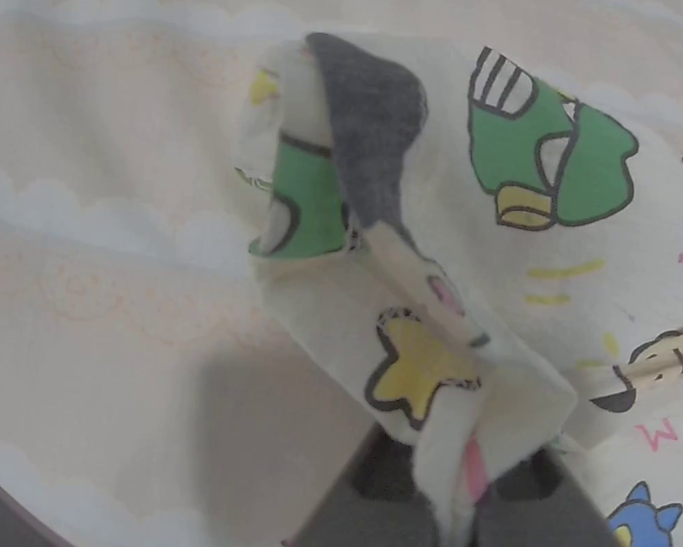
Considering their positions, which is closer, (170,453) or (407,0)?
(170,453)

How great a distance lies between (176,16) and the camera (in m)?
0.105

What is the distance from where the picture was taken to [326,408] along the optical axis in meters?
0.088

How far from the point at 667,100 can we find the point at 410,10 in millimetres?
126

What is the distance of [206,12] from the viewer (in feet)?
0.344

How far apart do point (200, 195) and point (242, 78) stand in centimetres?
3.9

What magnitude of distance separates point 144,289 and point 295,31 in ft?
0.295

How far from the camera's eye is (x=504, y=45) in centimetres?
10.5

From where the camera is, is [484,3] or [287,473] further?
[484,3]

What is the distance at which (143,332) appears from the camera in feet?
0.299

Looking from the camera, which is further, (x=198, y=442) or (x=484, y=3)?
(x=484, y=3)

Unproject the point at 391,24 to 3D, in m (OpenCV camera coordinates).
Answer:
(0.013, -0.086, 0.105)

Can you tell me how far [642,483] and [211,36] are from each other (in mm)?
202

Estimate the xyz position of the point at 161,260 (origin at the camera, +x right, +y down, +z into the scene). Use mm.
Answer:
(-47, -2, 93)

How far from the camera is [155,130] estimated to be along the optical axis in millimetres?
98

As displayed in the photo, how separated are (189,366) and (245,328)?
0.017m

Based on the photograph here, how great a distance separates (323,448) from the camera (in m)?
0.087

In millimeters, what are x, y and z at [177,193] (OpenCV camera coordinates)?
(-45, -19, 96)

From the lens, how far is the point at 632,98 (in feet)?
0.335

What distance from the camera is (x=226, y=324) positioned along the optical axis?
0.091m

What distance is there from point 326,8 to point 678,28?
20.5 cm
